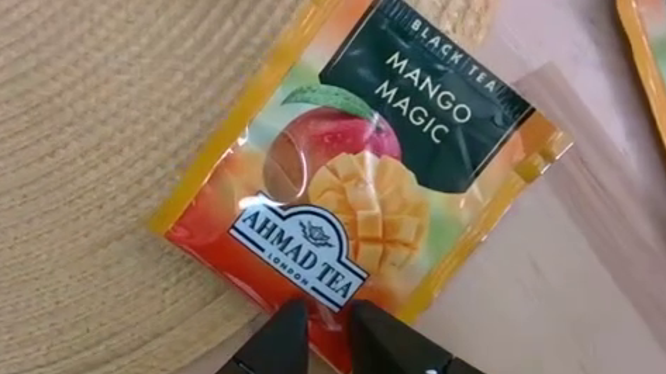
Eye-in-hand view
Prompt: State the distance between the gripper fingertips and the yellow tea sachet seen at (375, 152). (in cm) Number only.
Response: 4.1

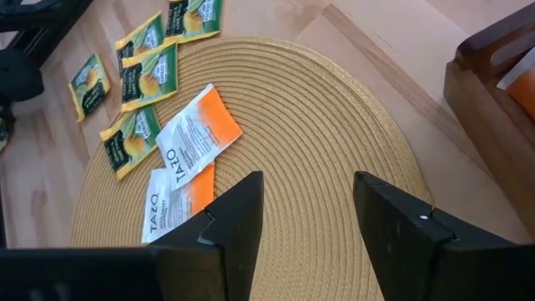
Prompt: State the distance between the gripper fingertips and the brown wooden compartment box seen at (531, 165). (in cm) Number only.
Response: 9.3

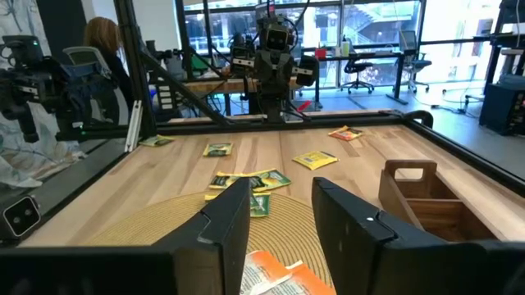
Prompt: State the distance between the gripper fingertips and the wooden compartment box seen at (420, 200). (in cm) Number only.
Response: 28.2

